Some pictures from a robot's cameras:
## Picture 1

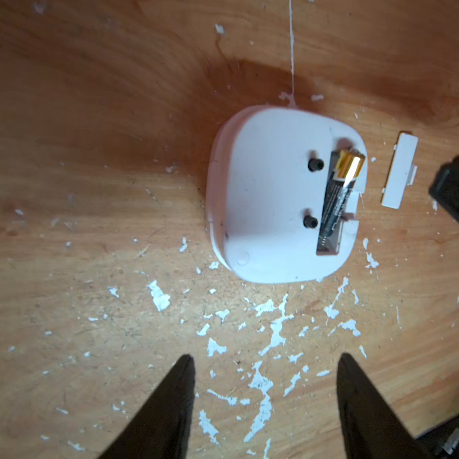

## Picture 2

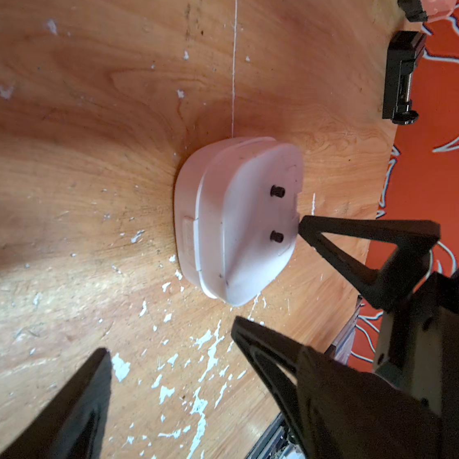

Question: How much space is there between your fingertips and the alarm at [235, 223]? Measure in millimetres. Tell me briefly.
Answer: Approximately 73 millimeters.

